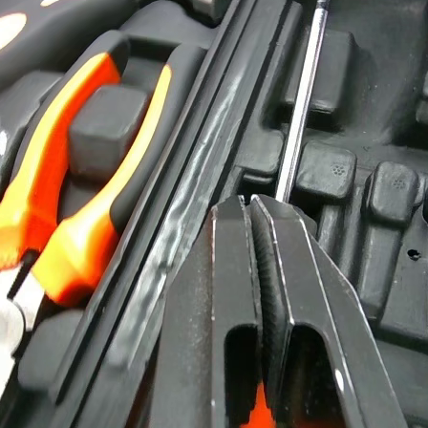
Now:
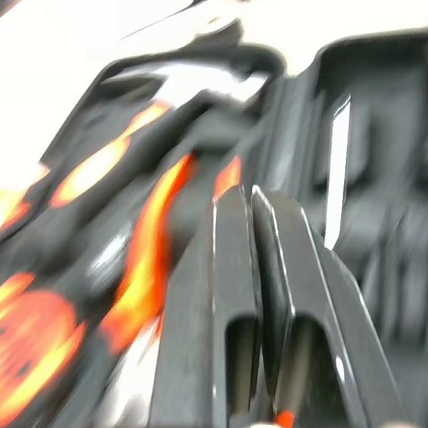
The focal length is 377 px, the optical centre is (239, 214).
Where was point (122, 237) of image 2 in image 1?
[5, 143]
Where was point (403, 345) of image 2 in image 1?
hidden
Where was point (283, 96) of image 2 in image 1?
out of view
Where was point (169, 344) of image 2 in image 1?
on the gripper
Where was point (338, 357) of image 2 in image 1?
on the gripper
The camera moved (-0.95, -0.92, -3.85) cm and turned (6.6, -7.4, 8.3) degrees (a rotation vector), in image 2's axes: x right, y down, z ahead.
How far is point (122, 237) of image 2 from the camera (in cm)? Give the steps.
Match in image 1: (5, 143)
Lens distortion: small
Corrected for the turn = (5, 143) rotated by (-6.6, 7.4, -8.3) degrees = (65, 219)
Parallax in x = 65 - 122 = -57 px
Pixels from centre = 65 - 239 = -174 px
Depth = (focal length · move right - pixels from centre · move ahead) / parallax = (377 · (-0.95) - (-174) · (-3.85)) / (-57) = (-358.15 - 669.9) / (-57) = -1028.05 / (-57) = 18.0 cm
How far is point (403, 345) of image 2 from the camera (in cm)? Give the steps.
Match in image 1: hidden, so can't triangulate
Depth ≈ 13.5 cm
